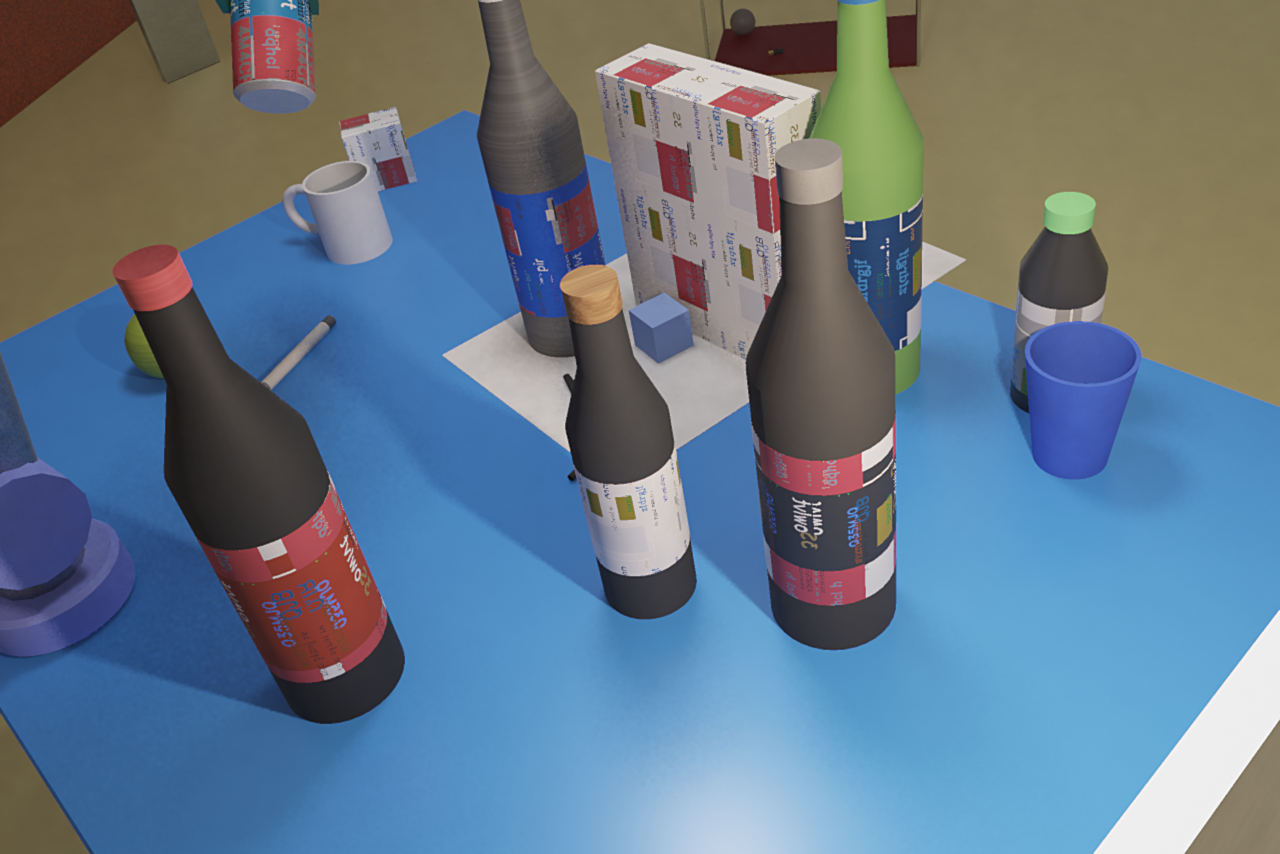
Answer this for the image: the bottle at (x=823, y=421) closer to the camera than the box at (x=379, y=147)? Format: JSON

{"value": true}

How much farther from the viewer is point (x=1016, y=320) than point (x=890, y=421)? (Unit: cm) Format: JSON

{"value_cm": 19.4}

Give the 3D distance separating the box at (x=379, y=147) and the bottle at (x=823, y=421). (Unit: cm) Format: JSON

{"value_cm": 78.1}

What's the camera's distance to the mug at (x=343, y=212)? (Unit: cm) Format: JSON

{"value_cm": 107.9}

